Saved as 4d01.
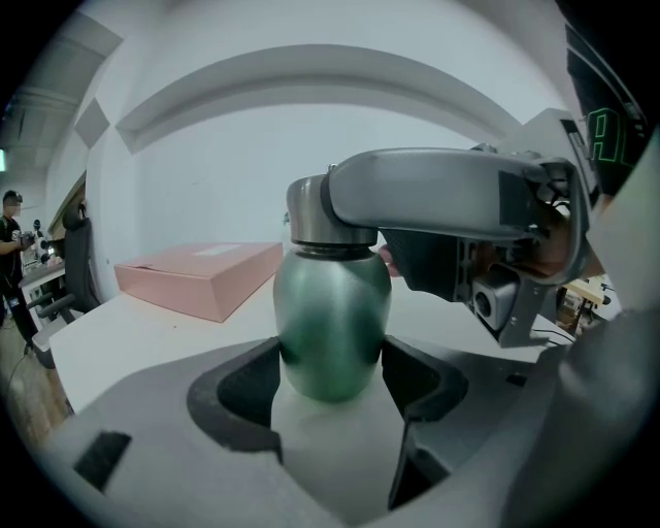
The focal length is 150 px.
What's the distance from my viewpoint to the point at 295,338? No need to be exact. 7 cm
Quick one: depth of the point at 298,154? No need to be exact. 47 cm
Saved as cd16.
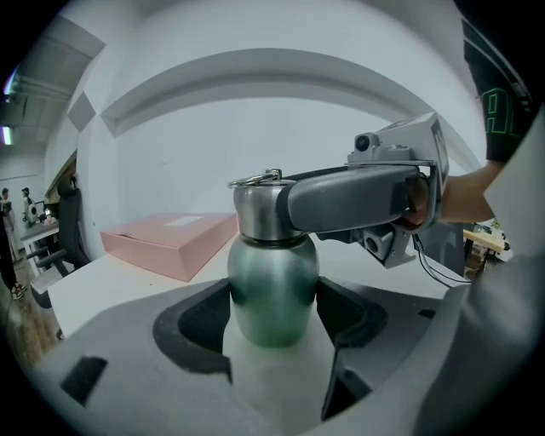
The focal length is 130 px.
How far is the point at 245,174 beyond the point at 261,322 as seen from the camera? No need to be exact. 46 cm
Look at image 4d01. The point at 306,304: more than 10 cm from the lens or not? nope
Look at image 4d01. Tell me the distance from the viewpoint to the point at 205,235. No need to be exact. 54 cm
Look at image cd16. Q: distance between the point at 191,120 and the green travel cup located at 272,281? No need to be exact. 77 cm
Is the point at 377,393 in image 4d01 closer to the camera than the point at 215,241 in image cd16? yep
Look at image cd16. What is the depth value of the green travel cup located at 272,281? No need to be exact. 6 cm
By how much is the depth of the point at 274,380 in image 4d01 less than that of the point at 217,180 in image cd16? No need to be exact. 47 cm
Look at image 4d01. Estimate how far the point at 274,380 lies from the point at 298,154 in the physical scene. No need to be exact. 60 cm
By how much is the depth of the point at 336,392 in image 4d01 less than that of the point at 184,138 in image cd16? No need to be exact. 42 cm
